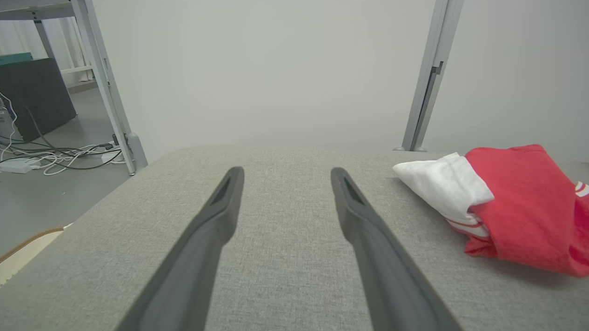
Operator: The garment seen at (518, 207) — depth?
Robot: approx. 19.6 centimeters
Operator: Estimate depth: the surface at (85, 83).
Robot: approx. 258.5 centimeters
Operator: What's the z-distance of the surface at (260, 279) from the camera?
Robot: approx. 20.8 centimeters
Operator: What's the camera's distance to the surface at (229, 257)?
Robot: approx. 22.7 centimeters
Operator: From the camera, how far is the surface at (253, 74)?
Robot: approx. 68.0 centimeters
